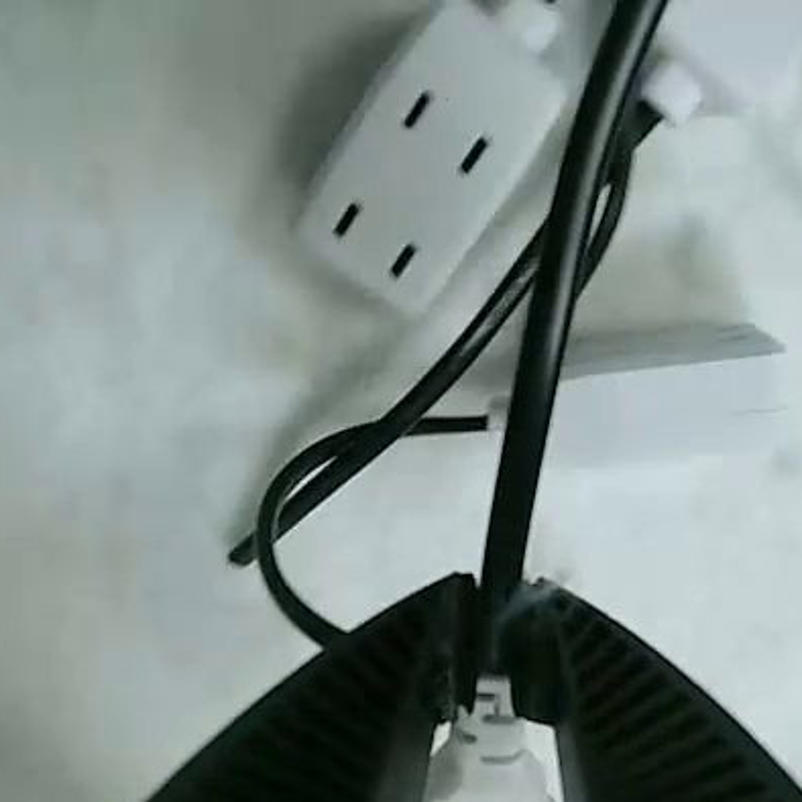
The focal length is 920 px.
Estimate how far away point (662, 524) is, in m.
0.207
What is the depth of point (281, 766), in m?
0.094
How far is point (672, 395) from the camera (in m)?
0.180
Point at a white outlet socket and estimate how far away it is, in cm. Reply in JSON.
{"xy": [422, 155], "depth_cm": 17.0}
